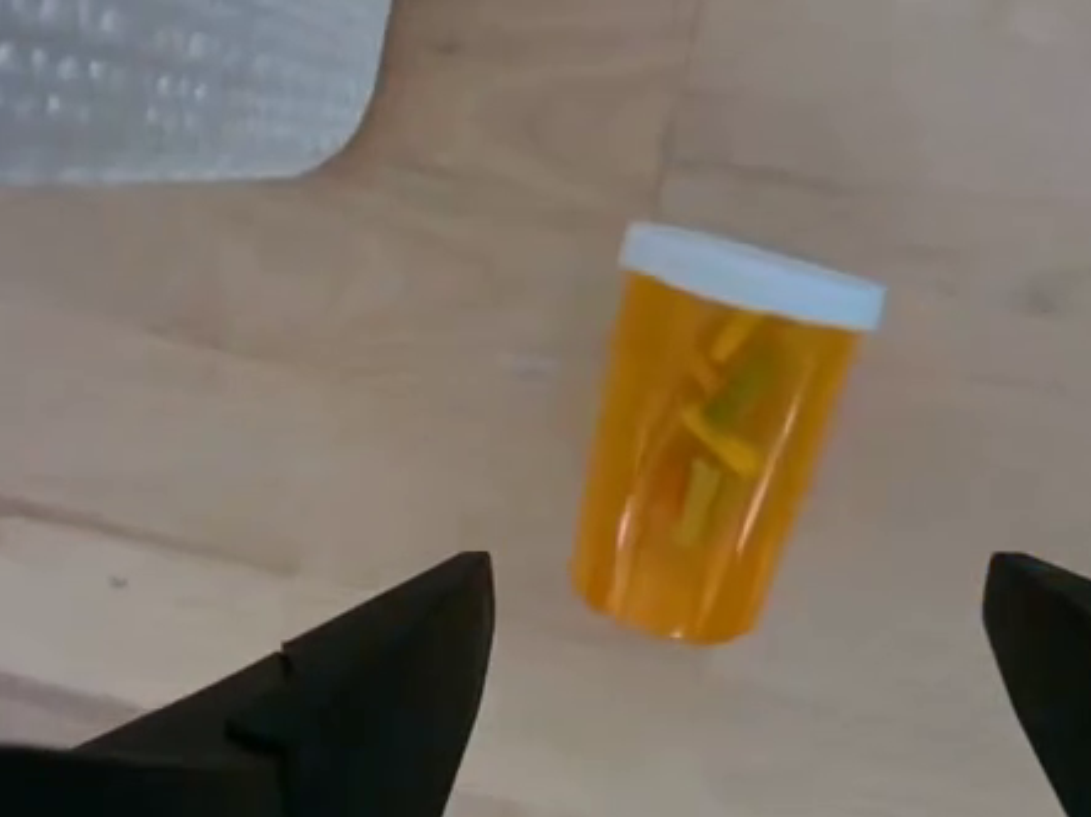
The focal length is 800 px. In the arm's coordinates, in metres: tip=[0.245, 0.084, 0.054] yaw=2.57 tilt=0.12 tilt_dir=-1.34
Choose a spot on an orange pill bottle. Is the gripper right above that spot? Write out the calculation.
Orange pill bottle: pixel (717, 444)
Spot straight below the gripper: (733, 491)
Gap right in the picture ≈ -0.002 m
Gap up in the picture ≈ 0.009 m
Picture right, in the arm's axes = (cos(yaw), sin(yaw)) = (cos(2.57), sin(2.57)) = (-0.841, 0.541)
Picture up, in the arm's axes = (-sin(yaw), cos(yaw)) = (-0.541, -0.841)
Move = gap right · picture right + gap up · picture up = -0.002 · (-0.841, 0.541) + 0.009 · (-0.541, -0.841) = (-0.003, -0.009) m
Target = tip + move = (0.245, 0.084) + (-0.003, -0.009) = (0.242, 0.075) m
Length of the move = √((-0.003)² + (-0.009)²) = 0.009 m
Lined up (within 0.02 m)? 0.009 < 0.02, so yes
